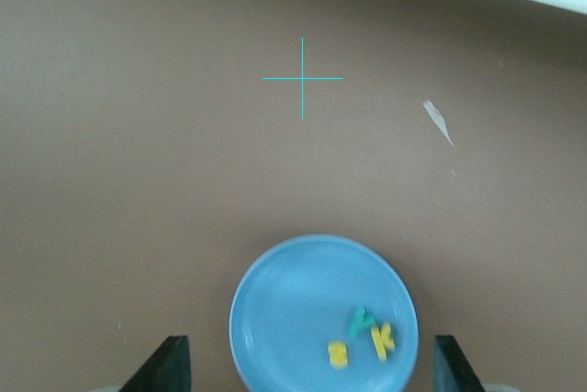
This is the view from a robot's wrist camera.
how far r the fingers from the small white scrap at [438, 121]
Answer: Close to 33.2 cm.
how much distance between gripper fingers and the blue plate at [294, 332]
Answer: Looks like 29.9 cm.
